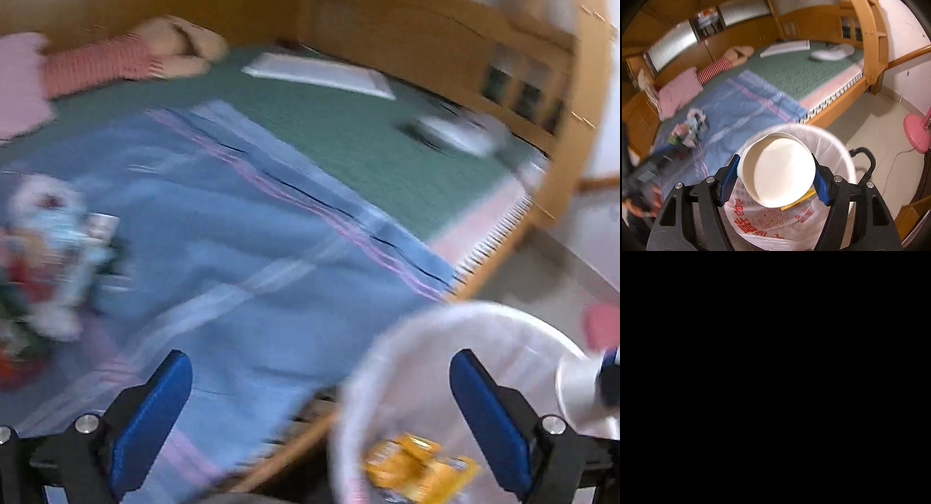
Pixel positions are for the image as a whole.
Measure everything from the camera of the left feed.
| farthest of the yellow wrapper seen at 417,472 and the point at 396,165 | The point at 396,165. |
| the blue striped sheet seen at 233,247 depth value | 404 mm. |
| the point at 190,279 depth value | 358 mm. |
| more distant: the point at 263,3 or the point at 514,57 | The point at 263,3. |
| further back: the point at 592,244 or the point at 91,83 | The point at 592,244. |
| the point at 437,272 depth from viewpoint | 430 mm. |
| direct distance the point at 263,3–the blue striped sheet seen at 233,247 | 1595 mm. |
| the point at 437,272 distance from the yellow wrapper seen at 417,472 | 253 mm. |
